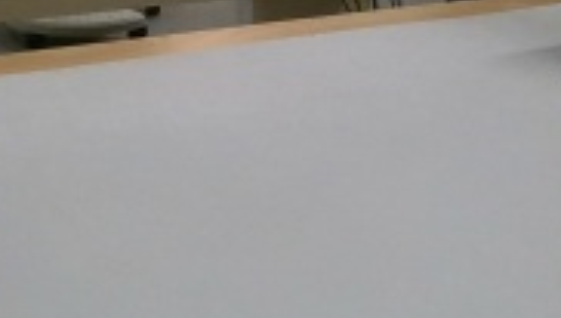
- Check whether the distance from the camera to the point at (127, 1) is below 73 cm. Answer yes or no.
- no
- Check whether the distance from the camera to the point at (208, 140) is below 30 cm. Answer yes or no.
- no
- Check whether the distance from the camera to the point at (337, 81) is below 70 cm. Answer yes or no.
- yes
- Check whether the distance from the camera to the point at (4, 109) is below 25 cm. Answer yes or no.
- no
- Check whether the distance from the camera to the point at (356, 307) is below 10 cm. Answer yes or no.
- no
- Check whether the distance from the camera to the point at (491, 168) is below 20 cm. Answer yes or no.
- no
